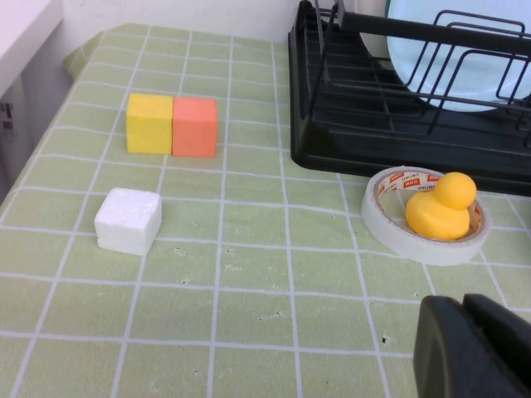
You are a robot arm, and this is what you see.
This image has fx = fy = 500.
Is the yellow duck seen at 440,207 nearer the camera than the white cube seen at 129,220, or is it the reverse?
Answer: white cube
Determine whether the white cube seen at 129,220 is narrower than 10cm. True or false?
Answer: True
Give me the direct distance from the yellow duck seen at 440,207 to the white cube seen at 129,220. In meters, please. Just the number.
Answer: 0.232
